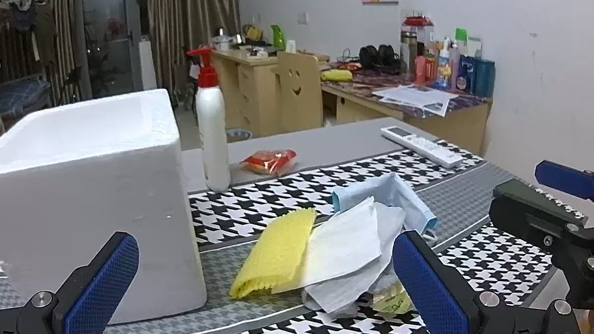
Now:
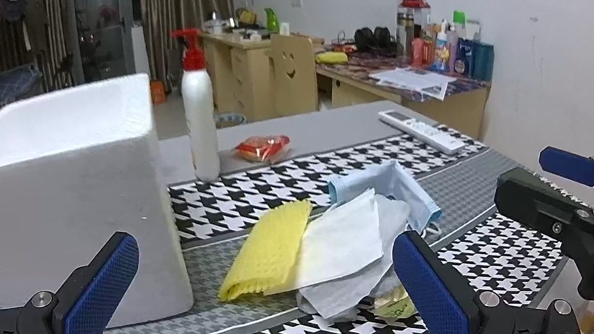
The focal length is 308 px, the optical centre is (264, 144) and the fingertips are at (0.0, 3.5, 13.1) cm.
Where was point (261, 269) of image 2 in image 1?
[270, 269]
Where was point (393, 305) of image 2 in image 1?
[389, 300]
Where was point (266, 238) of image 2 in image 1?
[274, 241]
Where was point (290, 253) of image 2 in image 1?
[296, 255]
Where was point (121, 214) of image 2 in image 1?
[148, 216]
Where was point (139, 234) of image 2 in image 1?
[152, 235]
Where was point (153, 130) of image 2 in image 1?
[178, 140]
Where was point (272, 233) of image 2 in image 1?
[280, 237]
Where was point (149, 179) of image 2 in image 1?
[176, 184]
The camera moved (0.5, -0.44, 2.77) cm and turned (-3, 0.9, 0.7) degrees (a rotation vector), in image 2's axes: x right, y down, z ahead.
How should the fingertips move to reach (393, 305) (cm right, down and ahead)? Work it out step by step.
Match in image 1: (389, 300)
Lens distortion: large, but it has little effect on this depth
Without the rotation = (389, 300) rotated by (3, -0.9, -0.7) degrees = (382, 278)
Parallax in y = 278 - 305 = -27 px
Pixels from centre = 278 - 144 = 134 px
Depth = (focal length * move down - pixels from centre * move ahead) / parallax = (308 * (-0.44) - 134 * 2.77) / (-27) = (-135.52 - 371.18) / (-27) = -506.7 / (-27) = 18.8 cm
Right of the camera ≈ 9.4 cm
Down from the camera ≈ 11.8 cm
Offset = (right, down, depth) - fingertips = (9.4, 11.8, 18.8) - (0.0, 3.5, 13.1) = (9.4, 8.3, 5.7) cm
Between the fingers? no
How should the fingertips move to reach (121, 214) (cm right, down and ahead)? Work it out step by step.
Match in image 1: (148, 216)
Lens distortion: too large to triangulate
Depth by eye ≈ 16.7 cm
Right of the camera ≈ -8.6 cm
Down from the camera ≈ 4.2 cm
Offset = (right, down, depth) - fingertips = (-8.6, 4.2, 16.7) - (0.0, 3.5, 13.1) = (-8.6, 0.7, 3.6) cm
Between the fingers? no
